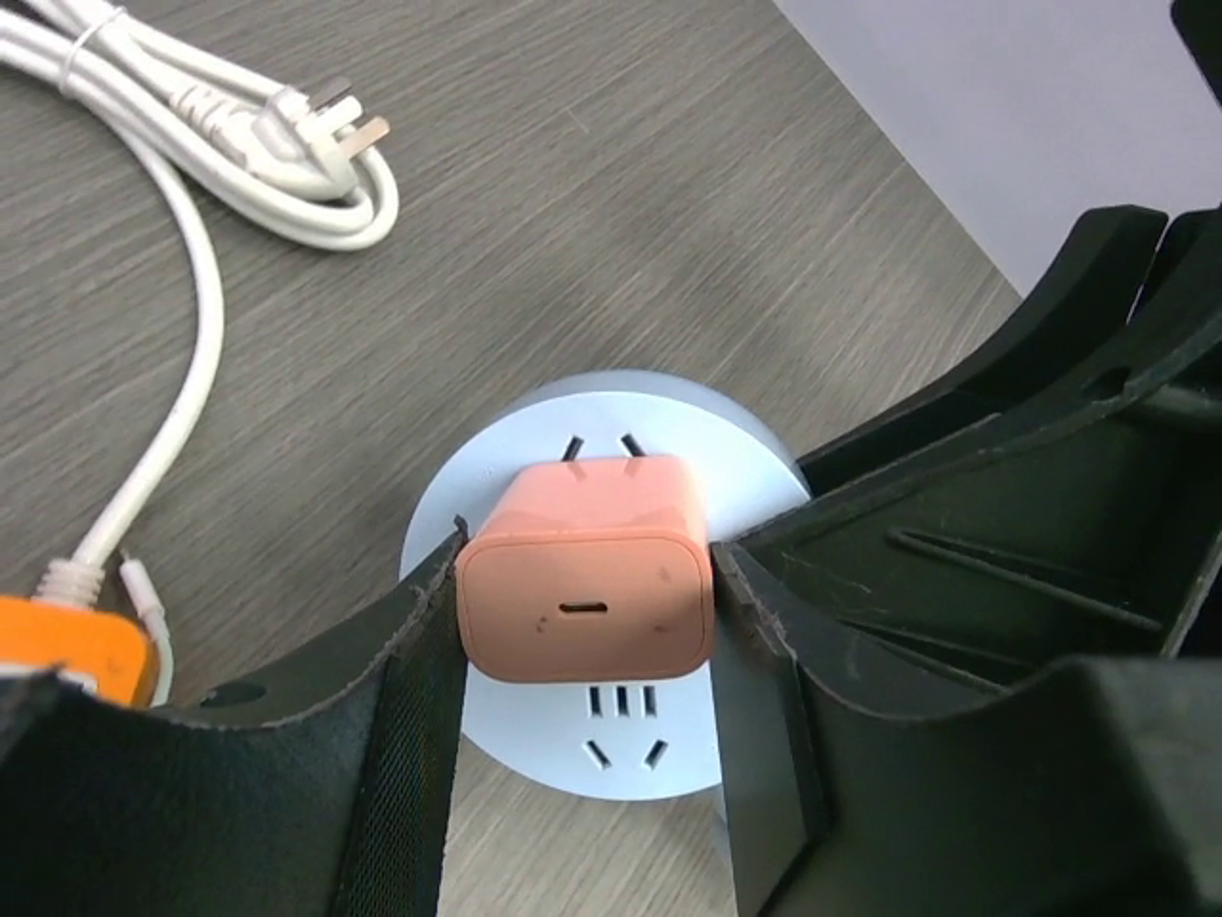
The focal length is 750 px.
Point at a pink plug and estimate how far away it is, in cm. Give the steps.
Pixel: (583, 595)
Edges: (455, 576), (711, 565)
Size in pixels = √((711 - 455)² + (576 - 565)²) = 256 px
Actual size ≈ 4.2 cm
Depth = focal length × actual size / size in pixels = 750 × 4.2 / 256 = 12.3 cm
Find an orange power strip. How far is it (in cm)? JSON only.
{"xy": [67, 650], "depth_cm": 17.1}
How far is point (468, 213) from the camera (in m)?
0.289
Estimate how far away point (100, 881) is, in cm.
4.0
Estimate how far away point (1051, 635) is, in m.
0.146
